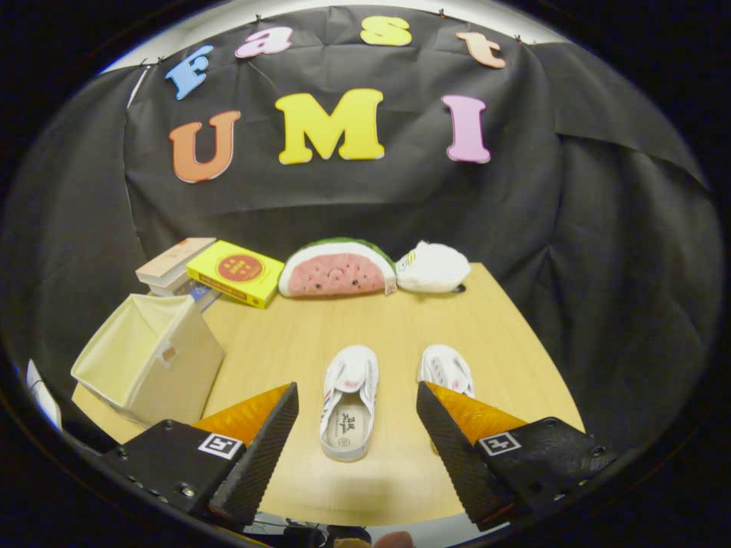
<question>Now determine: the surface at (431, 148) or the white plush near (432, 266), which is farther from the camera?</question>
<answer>the surface at (431, 148)</answer>
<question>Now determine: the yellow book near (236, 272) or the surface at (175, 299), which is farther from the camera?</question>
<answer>the yellow book near (236, 272)</answer>
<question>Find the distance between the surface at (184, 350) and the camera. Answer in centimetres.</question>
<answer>30.6 centimetres</answer>
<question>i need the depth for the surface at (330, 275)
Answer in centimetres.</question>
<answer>58.9 centimetres</answer>
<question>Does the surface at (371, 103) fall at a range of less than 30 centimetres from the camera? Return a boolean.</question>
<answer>false</answer>
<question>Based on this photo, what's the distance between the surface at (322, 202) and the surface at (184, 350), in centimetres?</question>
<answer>65.4 centimetres</answer>
